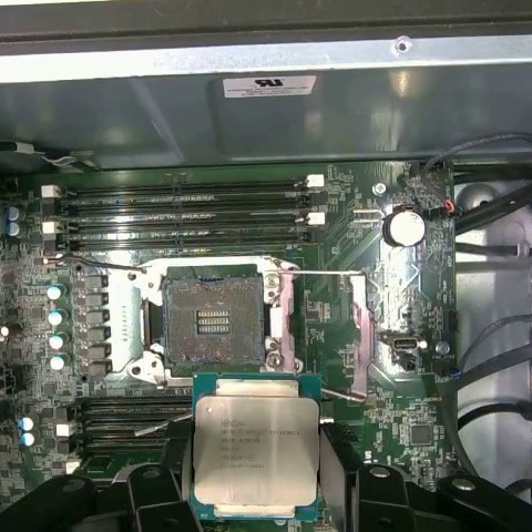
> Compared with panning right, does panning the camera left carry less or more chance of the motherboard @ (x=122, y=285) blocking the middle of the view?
more
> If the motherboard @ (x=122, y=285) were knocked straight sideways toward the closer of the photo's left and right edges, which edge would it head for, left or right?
left
